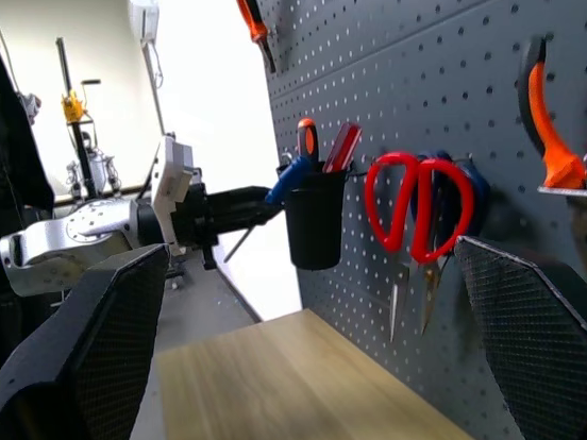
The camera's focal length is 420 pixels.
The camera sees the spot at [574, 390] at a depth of 7 cm.
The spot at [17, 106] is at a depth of 74 cm.
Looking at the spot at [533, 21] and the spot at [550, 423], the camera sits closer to the spot at [550, 423].
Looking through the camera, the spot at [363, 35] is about 44 cm away.
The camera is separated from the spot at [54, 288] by 37 cm.
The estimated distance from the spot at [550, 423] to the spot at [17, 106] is 90 cm.
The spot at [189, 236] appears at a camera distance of 37 cm.
